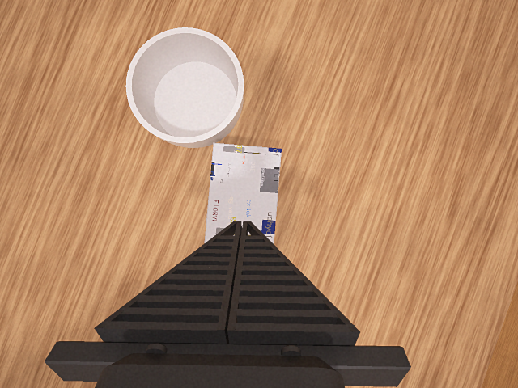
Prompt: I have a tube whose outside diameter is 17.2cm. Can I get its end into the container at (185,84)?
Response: No

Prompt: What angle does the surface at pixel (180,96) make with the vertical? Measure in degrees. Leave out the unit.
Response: 90

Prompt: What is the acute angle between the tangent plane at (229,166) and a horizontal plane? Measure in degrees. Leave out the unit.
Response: 0

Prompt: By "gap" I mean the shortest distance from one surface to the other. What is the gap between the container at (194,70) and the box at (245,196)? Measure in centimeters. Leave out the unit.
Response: 0.4

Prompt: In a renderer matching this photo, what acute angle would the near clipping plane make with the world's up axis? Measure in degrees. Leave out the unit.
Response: 88

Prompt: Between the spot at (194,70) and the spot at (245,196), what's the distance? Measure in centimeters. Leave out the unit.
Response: 12.5

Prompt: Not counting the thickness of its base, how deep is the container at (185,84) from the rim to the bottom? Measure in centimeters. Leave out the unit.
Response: 3.4

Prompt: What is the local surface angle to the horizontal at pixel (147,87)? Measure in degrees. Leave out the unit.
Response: 82

